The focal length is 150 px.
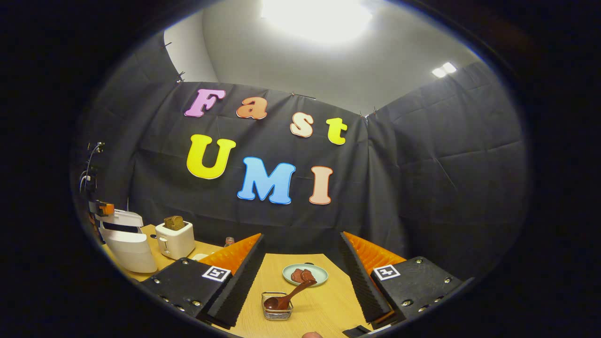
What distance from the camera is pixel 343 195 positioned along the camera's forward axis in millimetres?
1031

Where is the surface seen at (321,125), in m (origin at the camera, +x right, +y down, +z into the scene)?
(0.160, -0.422, 1.153)

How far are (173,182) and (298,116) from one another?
3.510 ft

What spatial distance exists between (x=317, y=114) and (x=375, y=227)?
1064mm

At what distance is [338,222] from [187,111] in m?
1.47

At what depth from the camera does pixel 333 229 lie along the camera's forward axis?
3.134ft

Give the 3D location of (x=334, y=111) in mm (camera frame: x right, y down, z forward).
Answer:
(294, -602, 1232)

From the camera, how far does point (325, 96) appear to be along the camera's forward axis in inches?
89.67

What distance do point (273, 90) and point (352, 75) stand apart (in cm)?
140.5

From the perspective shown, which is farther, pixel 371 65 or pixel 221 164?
pixel 371 65

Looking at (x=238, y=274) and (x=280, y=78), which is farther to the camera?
(x=280, y=78)

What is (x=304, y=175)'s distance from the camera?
3.296 ft

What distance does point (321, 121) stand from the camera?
3.817 ft

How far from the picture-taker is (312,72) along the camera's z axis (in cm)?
183.5

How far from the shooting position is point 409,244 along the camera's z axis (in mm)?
603

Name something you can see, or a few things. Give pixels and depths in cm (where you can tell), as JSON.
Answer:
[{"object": "small wire chopstick holder", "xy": [277, 315]}, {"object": "pale plate", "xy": [320, 275], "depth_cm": 50.5}, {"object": "worktop", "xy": [324, 300]}, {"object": "rice cooker", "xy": [126, 239]}]

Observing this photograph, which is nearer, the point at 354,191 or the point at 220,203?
the point at 220,203

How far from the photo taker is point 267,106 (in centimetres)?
107.1
